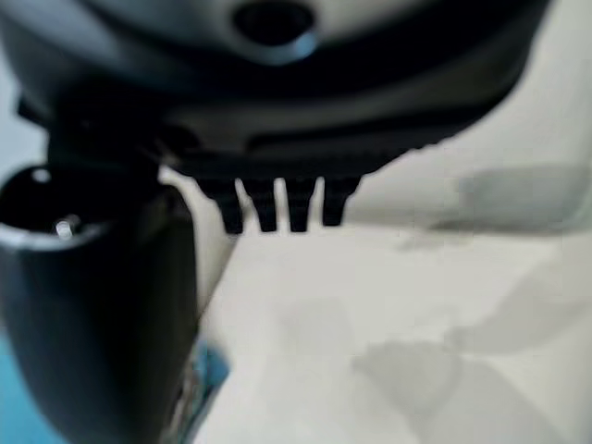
The distance between the lens and the spot at x=191, y=351 is nine centimetres.
From the viewpoint of this photo, the spot at x=255, y=387 is forty-four centimetres away.
In this image, the depth of the spot at x=398, y=142 is roughly six centimetres.
